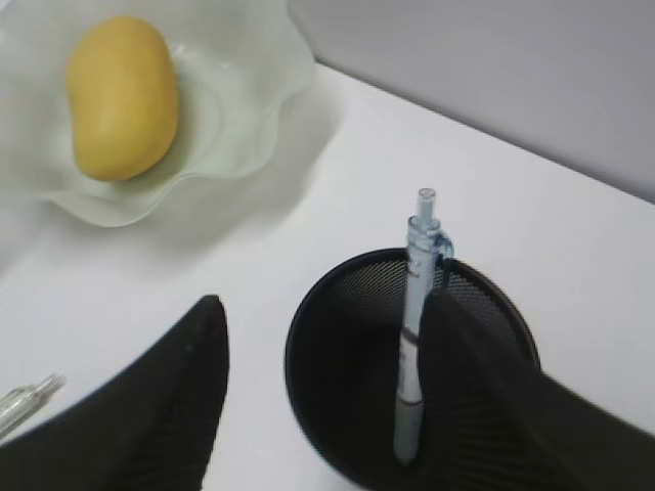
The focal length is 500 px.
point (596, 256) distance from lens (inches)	10.6
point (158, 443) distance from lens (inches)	3.0
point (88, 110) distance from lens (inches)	11.8
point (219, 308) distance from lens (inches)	4.4
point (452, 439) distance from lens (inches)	3.8
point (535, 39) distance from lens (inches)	10.4
